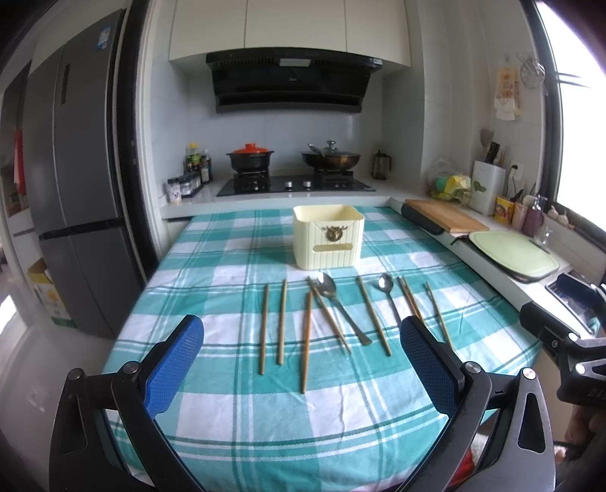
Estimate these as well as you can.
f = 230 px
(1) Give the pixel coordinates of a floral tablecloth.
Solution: This photo doesn't show any floral tablecloth.
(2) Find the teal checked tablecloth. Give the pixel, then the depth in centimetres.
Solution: (235, 424), 23.1 cm
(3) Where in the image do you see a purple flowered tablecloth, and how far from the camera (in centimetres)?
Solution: I don't see the purple flowered tablecloth anywhere in the frame.
